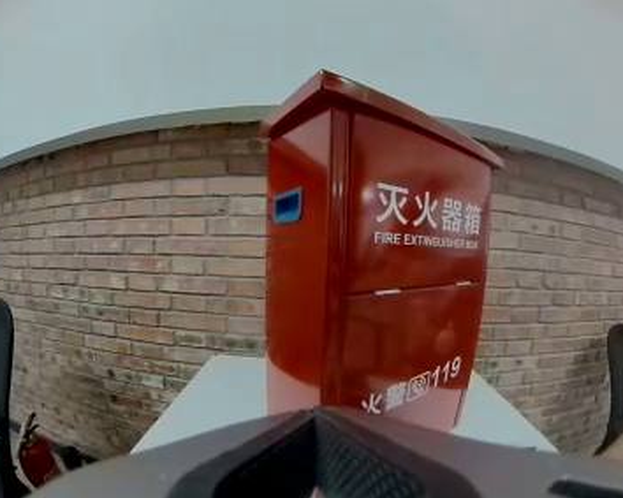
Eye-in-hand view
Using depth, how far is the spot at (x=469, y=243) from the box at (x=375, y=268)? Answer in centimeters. About 19.4 cm, straight-line.
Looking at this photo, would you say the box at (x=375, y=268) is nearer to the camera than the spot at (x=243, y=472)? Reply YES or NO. NO.
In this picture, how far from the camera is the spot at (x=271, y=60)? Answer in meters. It's 0.596 m away.
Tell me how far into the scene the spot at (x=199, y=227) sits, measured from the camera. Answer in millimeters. Estimated at 762 mm.
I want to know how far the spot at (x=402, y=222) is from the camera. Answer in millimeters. Close to 298 mm.
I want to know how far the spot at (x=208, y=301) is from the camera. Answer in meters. 0.770 m from the camera.
